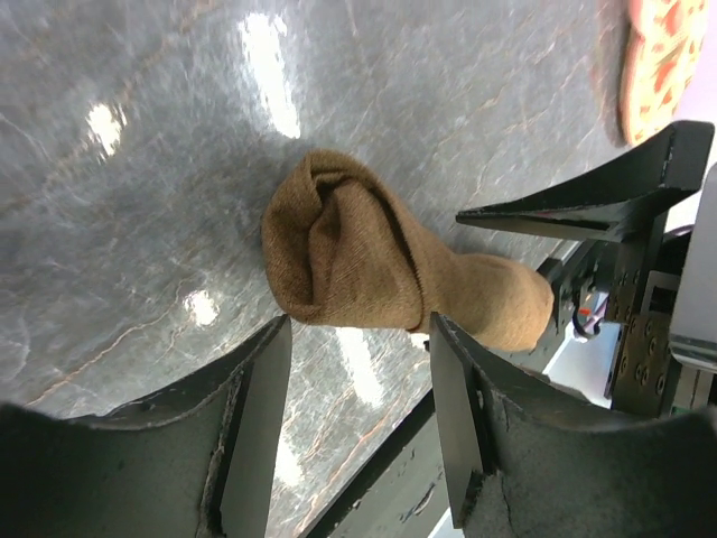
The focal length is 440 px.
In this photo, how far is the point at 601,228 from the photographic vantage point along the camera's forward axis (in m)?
0.187

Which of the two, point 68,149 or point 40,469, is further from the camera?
point 68,149

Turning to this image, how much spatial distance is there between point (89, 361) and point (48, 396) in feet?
0.046

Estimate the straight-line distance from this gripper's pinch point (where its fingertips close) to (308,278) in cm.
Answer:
3.3

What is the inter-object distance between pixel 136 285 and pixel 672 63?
0.518m

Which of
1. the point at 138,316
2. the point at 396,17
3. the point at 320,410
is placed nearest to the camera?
the point at 138,316

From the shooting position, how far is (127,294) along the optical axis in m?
0.142

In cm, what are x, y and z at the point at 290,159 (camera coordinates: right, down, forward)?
(-3.0, -4.4, 17.5)

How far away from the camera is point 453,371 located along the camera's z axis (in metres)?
0.110

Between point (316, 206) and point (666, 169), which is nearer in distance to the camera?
point (666, 169)

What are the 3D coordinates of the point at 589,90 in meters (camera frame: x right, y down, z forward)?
(0.199, -0.160, 0.385)

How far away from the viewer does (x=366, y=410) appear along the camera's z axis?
257mm

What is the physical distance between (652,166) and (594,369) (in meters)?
0.604

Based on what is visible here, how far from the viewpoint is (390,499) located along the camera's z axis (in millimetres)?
300

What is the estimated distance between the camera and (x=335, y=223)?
6.59 inches

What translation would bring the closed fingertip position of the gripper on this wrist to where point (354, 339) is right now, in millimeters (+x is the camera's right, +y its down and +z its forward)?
(-4, 17, 83)

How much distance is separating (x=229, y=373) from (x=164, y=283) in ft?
0.235

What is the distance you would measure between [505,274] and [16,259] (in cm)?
21.4

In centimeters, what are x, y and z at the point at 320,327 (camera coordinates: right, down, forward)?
(-2.1, 2.7, 21.2)

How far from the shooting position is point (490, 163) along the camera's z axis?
29.0 centimetres

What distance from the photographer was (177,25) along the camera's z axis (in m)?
0.133

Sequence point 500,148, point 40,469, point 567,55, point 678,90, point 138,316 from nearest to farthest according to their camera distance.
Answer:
point 40,469
point 138,316
point 500,148
point 567,55
point 678,90

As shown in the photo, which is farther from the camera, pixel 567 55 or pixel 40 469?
pixel 567 55

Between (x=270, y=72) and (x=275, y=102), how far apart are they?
0.034 feet

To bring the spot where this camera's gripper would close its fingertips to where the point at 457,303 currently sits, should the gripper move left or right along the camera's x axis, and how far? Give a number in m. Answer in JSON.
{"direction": "right", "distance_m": 0.044}

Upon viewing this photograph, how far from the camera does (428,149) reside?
0.239 m

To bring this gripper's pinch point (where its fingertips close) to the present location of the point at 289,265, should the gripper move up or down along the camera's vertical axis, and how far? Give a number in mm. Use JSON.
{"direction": "up", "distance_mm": 21}
